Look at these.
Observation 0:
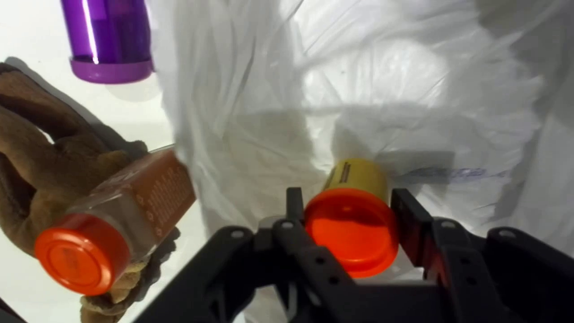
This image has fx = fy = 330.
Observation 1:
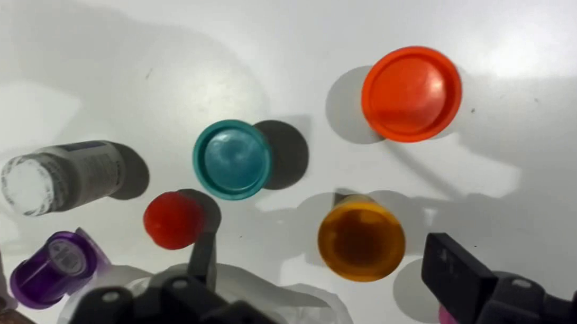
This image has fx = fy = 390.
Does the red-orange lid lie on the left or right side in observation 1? Right.
